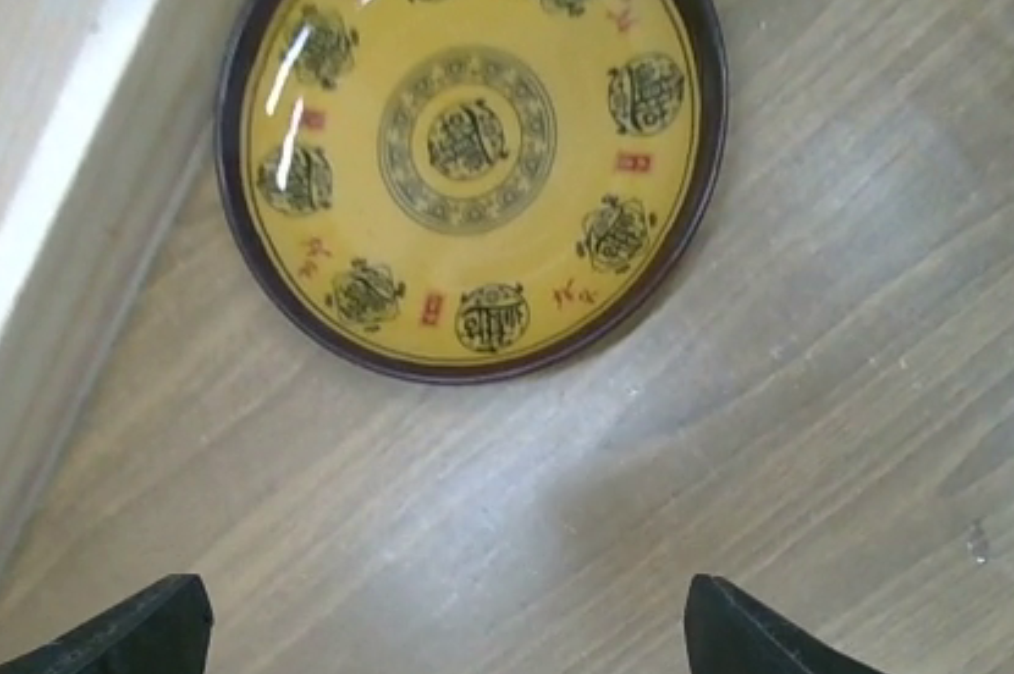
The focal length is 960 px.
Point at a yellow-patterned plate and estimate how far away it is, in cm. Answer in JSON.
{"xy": [470, 125], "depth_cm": 28.4}
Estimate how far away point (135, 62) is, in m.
0.26
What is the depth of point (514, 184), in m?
0.28
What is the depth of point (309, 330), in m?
0.28
